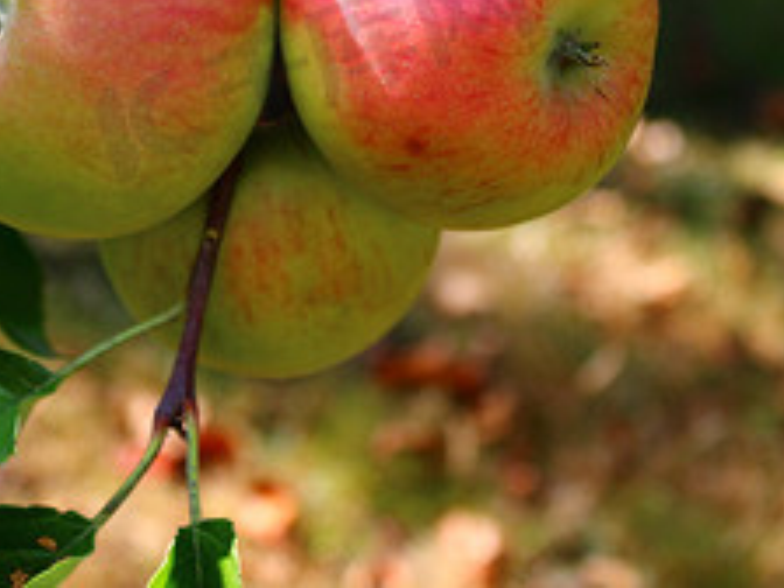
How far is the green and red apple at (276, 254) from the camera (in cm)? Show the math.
Endpoints: (100, 258), (438, 233)
True size ≈ 6.3 cm
Size in pixels = √((438 − 100)² + (258 − 233)²) = 339 px
Focal length ≈ 4520 px
Distance from the camera = focal length × true size ÷ size in pixels = 4520 × 6.3 ÷ 339 = 84.0 cm
